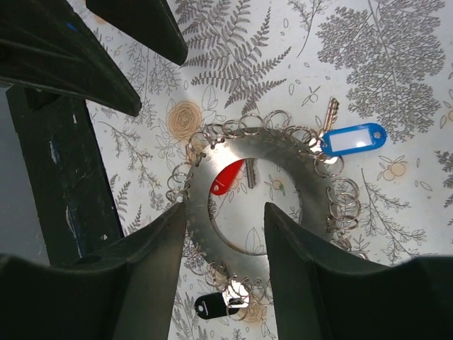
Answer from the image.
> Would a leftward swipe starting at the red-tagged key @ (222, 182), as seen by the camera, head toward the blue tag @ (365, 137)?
No
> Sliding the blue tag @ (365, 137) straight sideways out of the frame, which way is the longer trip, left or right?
Left
